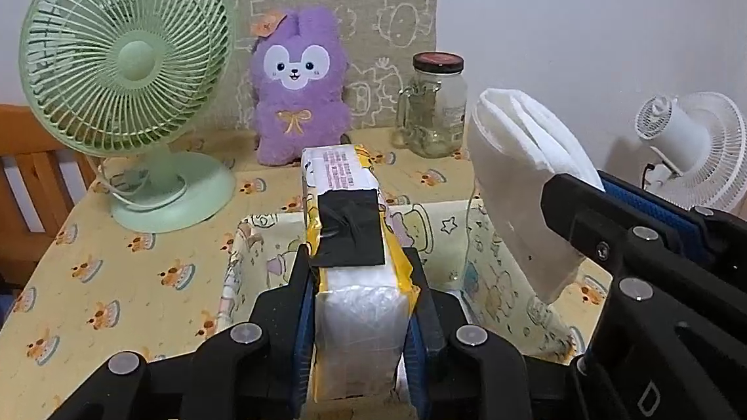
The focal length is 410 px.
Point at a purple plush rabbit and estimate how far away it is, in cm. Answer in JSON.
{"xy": [298, 88], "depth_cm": 53.2}
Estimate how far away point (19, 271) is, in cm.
67.3
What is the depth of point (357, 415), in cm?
17.5
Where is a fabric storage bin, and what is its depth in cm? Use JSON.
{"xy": [244, 258], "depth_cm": 26.7}
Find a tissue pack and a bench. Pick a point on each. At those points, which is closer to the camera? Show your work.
Tissue pack: pixel (349, 219), depth: about 10.9 cm
Bench: pixel (120, 285), depth: about 34.8 cm
Compare the depths: 10.9 < 34.8
Closer: tissue pack
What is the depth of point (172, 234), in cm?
42.9
